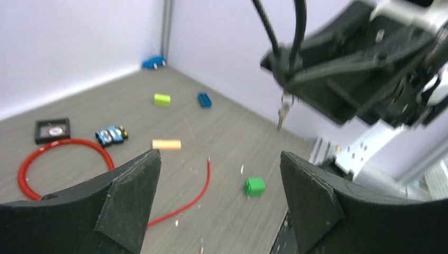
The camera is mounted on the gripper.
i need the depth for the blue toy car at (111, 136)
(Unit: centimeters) 58.6 centimeters
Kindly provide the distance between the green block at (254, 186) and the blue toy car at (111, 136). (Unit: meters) 0.386 meters
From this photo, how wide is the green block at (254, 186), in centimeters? 5.1 centimeters
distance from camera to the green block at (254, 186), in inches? 21.9 inches
